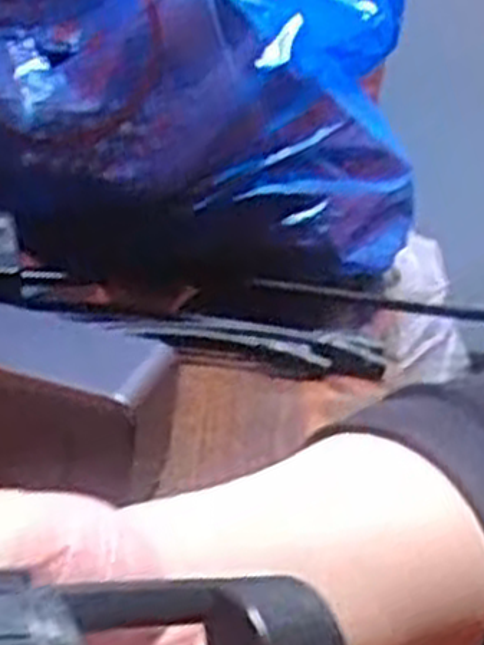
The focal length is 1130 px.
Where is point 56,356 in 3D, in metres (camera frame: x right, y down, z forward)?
(-0.062, 0.011, 0.375)

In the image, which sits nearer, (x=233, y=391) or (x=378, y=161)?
(x=233, y=391)

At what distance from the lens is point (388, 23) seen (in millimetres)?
594

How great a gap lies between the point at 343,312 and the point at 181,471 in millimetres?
167

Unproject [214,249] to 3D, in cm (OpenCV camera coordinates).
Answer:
(-1.3, -3.3, 52.6)

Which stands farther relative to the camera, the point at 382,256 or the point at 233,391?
the point at 382,256

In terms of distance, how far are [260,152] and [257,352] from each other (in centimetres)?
8.9

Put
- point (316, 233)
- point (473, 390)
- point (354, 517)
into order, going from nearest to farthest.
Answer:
point (354, 517), point (473, 390), point (316, 233)

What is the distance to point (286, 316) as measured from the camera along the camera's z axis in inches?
21.88

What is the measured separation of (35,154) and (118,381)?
18.1 centimetres

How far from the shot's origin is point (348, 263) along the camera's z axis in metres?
0.553

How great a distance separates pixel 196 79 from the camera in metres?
0.496

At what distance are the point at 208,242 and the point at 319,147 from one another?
2.76 inches

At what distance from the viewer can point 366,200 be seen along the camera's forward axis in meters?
0.561

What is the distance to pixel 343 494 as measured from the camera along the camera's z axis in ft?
0.960

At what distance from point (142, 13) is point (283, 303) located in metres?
0.149

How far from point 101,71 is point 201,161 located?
60mm

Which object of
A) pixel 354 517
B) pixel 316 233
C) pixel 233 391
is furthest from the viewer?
pixel 316 233

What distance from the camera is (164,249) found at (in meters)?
0.516

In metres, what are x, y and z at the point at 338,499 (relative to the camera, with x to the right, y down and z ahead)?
(0.024, 0.045, 0.288)

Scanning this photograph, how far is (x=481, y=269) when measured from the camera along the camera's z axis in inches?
80.39

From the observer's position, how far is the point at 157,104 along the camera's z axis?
0.493 metres

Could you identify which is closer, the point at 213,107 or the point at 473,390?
the point at 473,390
